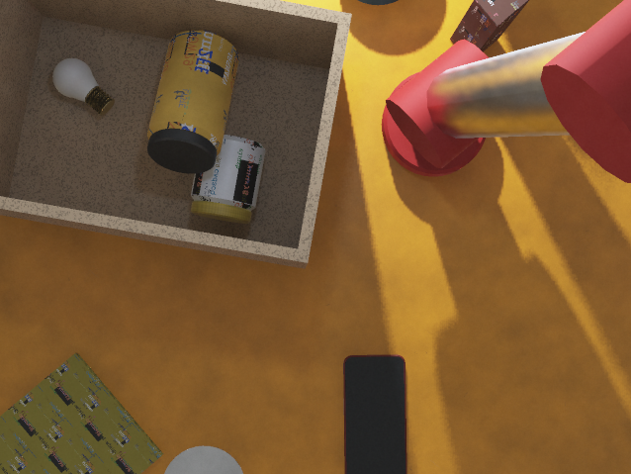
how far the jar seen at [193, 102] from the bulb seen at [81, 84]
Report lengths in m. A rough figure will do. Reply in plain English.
It comes to 0.2 m.

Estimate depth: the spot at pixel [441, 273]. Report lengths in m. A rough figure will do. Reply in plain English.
It's roughly 1.3 m from the lens.

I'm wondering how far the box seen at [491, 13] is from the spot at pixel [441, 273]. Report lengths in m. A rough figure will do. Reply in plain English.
It's about 0.3 m.

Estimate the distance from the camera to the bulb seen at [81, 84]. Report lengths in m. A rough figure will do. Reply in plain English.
1.2 m, roughly.

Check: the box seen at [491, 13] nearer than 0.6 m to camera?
No

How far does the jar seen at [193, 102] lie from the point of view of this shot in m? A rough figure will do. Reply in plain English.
I'd estimate 1.1 m.

